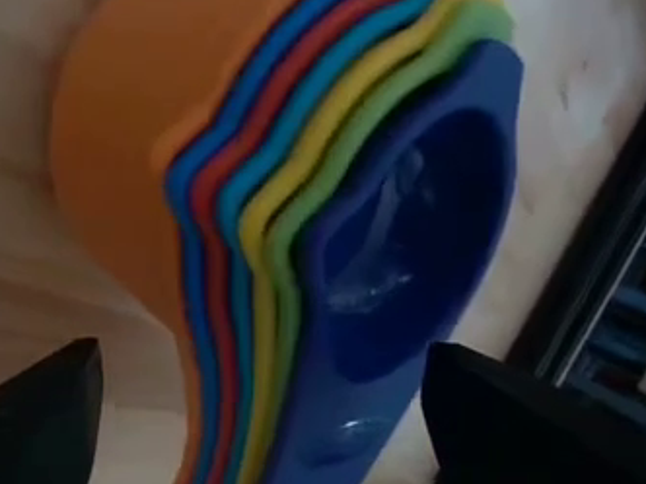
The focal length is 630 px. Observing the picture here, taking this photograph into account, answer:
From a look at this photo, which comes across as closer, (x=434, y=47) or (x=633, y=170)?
(x=434, y=47)

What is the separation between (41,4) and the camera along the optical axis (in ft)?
0.372

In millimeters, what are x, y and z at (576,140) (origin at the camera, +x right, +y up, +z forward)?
(135, 55, 372)

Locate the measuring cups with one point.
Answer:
[345, 236]

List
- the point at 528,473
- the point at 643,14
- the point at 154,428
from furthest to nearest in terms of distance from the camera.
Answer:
the point at 643,14
the point at 154,428
the point at 528,473

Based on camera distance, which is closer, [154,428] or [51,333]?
[51,333]

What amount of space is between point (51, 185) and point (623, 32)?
0.324m

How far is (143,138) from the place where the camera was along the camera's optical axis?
9.2 cm

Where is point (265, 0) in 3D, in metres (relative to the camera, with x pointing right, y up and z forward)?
(-0.009, 0.035, 0.093)

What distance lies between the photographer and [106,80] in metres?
0.106

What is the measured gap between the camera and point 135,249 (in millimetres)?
104

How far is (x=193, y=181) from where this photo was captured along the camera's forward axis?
0.281 feet

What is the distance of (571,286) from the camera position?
0.449m

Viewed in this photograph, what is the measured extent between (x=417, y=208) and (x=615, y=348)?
10.439ft

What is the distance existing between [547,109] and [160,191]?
27.3cm

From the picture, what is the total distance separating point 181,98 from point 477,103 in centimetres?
4.6

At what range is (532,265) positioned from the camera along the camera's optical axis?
0.404 m

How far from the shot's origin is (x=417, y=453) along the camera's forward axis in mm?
384
